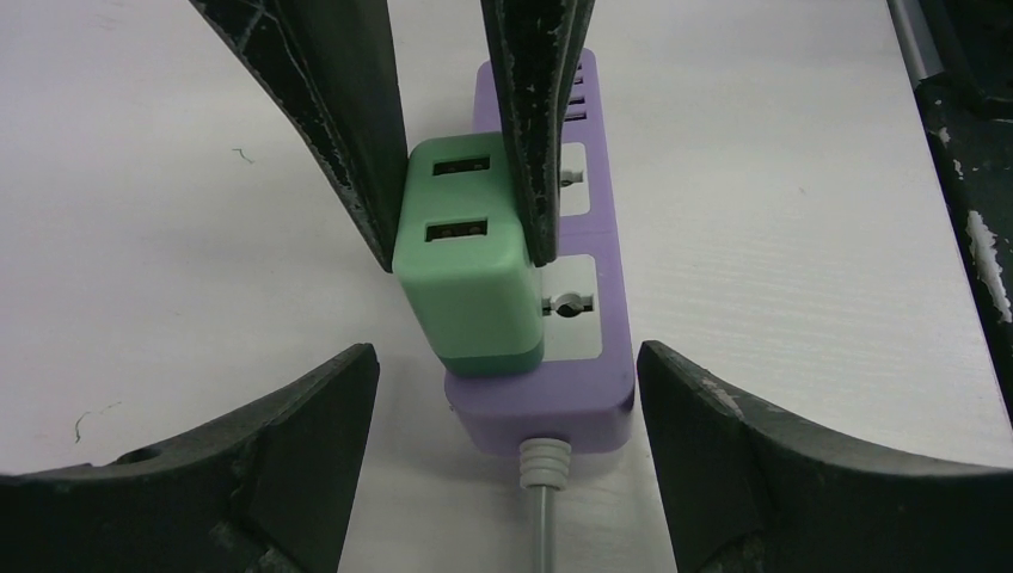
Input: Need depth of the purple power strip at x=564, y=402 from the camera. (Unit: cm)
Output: about 12.6 centimeters
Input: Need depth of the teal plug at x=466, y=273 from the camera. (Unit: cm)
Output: about 9.5 centimeters
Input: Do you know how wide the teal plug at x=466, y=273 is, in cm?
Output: about 2.5 centimeters
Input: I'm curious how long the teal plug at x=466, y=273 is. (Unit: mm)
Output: about 57 millimeters
